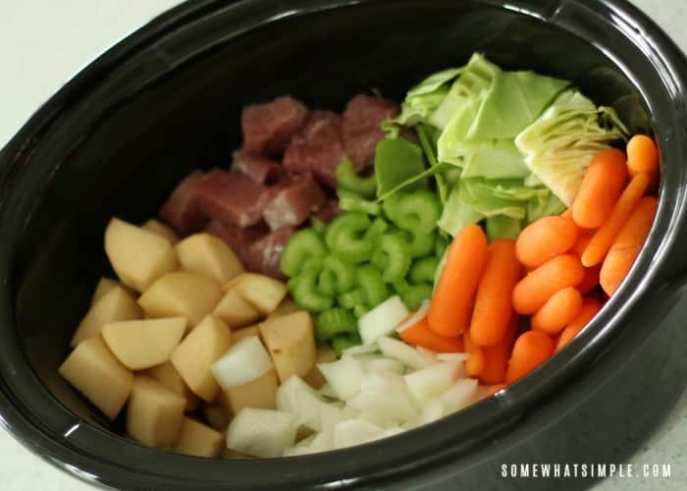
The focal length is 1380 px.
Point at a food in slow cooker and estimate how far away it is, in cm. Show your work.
Pixel: (364, 265)
Opposite edges: (75, 383), (654, 147)
Apparent span = sqrt((654 - 75)**2 + (383 - 147)**2) = 625 px
True span ~ 28.2 cm
Depth = focal length * true span / apparent span = 1380 * 28.2 / 625 = 62.3 cm
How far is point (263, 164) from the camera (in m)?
0.689
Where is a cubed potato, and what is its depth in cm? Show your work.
Pixel: (144, 341)
Opposite edges: (108, 346), (183, 335)
Apparent span = sqrt((183 - 108)**2 + (346 - 335)**2) = 76 px
True span ~ 3.4 cm
Depth = focal length * true span / apparent span = 1380 * 3.4 / 76 = 61.7 cm
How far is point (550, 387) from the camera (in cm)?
49.1
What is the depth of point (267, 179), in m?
0.686
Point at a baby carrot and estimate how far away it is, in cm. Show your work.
Pixel: (458, 283)
Opposite edges: (442, 335), (476, 225)
Apparent span = sqrt((476 - 442)**2 + (335 - 225)**2) = 115 px
True span ~ 5.0 cm
Depth = focal length * true span / apparent span = 1380 * 5.0 / 115 = 60.0 cm
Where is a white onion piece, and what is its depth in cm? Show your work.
Pixel: (261, 432)
Opposite edges: (227, 434), (294, 430)
Apparent span = sqrt((294 - 227)**2 + (434 - 430)**2) = 67 px
True span ~ 2.9 cm
Depth = focal length * true span / apparent span = 1380 * 2.9 / 67 = 59.7 cm
